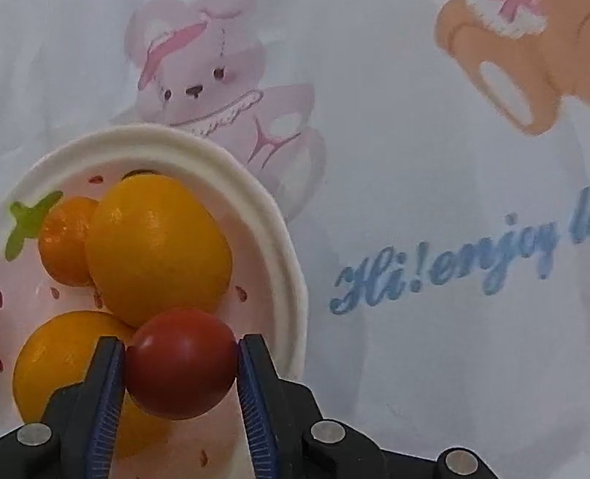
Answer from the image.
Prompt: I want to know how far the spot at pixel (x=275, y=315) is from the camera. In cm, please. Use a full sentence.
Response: The spot at pixel (x=275, y=315) appears at a camera distance of 16.7 centimeters.

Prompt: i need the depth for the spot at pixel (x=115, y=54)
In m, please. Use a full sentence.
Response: The range from the camera to the spot at pixel (x=115, y=54) is 0.237 meters.

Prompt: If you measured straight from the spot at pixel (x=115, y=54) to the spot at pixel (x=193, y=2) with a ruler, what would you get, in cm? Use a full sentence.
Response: Taking depth into account, the spot at pixel (x=115, y=54) and the spot at pixel (x=193, y=2) are 5.7 centimeters apart.

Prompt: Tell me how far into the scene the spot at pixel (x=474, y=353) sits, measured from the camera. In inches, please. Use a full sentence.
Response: The depth of the spot at pixel (x=474, y=353) is 5.5 inches.

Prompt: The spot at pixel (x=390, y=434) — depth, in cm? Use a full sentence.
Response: The estimated depth of the spot at pixel (x=390, y=434) from the camera is 14.5 centimeters.

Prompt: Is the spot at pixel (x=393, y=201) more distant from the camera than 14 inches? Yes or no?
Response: no

